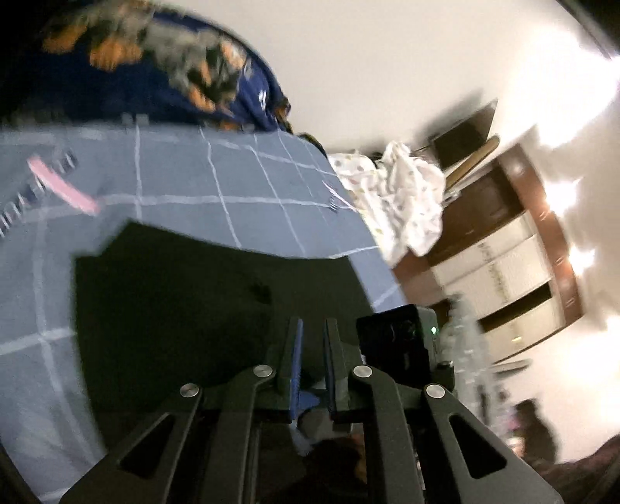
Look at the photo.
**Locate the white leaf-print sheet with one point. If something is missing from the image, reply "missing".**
missing

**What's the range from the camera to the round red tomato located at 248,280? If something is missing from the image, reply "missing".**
missing

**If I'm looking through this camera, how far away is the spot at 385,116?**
0.851 metres

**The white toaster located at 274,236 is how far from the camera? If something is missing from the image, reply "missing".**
missing

